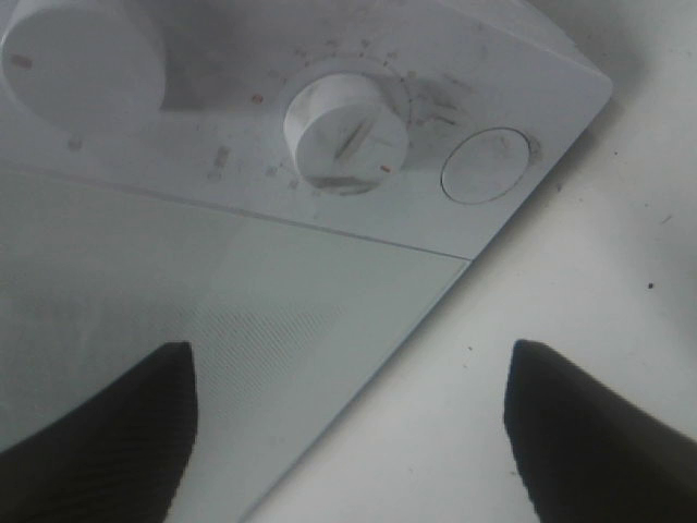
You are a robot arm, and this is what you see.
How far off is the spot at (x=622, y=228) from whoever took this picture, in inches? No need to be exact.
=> Approximately 8 inches
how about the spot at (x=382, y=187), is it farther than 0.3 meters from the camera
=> No
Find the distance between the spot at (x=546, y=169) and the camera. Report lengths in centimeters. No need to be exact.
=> Approximately 22 centimeters
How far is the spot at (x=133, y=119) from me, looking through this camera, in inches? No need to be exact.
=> Approximately 6 inches
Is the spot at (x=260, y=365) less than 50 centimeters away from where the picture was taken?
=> Yes
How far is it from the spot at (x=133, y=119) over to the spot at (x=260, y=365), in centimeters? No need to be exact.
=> Approximately 16 centimeters
